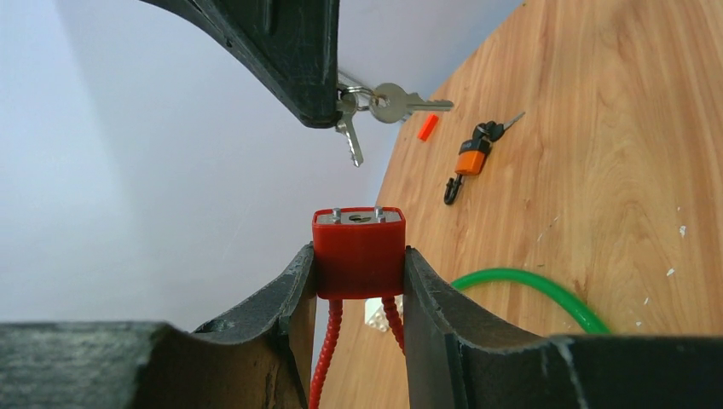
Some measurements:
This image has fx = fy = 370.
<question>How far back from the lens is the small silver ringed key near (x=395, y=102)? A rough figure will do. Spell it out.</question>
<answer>five inches</answer>
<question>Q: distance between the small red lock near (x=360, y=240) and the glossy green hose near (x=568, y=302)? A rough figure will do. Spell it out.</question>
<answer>eight inches</answer>
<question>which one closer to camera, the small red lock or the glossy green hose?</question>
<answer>the small red lock</answer>
